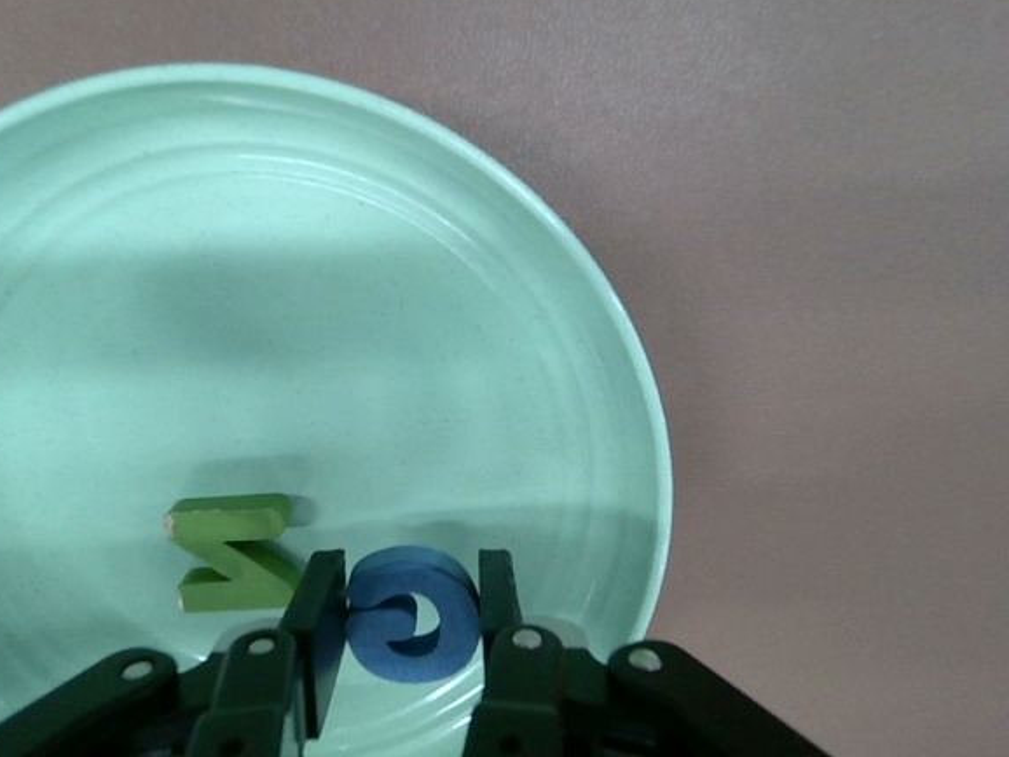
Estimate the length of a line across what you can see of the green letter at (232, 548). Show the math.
Real size ≈ 3.0 cm
Endpoints: (229, 496), (236, 609)
Size in pixels = √((236 - 229)² + (609 - 496)²) = 113 px
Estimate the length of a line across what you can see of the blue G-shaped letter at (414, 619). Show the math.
Real size ≈ 3.0 cm
Endpoints: (414, 546), (414, 682)
Size in pixels = 682 - 546 = 136 px
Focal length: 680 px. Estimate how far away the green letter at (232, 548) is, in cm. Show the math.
Distance from the camera = focal length × real size / size in pixels = 680 × 3.0 / 113 = 18.1 cm
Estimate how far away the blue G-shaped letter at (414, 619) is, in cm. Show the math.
Distance from the camera = focal length × real size / size in pixels = 680 × 3.0 / 136 = 15.0 cm
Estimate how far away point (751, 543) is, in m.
0.182
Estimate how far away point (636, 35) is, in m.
0.154
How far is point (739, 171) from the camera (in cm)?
16.1
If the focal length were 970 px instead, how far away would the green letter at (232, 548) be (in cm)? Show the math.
Distance from the camera = focal length × real size / size in pixels = 970 × 3.0 / 113 = 25.8 cm
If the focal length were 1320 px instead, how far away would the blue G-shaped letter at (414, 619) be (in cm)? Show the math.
Distance from the camera = focal length × real size / size in pixels = 1320 × 3.0 / 136 = 29.1 cm
